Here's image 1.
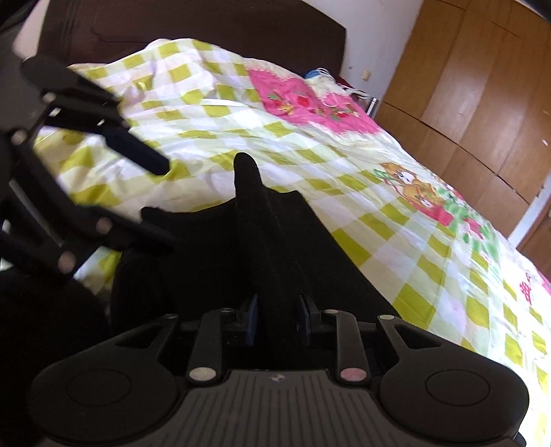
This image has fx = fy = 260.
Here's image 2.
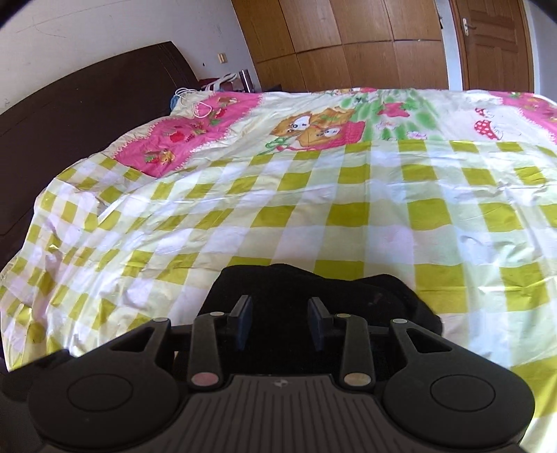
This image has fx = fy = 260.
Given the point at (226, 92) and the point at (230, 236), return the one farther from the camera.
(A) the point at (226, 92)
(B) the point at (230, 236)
A
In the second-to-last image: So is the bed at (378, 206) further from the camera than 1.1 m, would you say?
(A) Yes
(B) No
B
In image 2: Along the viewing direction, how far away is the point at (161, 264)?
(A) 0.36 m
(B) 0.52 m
A
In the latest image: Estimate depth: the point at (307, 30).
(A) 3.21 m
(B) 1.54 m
B
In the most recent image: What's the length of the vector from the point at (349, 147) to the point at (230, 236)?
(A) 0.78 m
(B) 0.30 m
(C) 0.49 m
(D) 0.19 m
B
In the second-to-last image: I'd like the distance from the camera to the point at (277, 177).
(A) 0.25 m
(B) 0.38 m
B
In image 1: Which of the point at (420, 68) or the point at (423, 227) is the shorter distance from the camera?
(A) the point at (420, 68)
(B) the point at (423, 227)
B
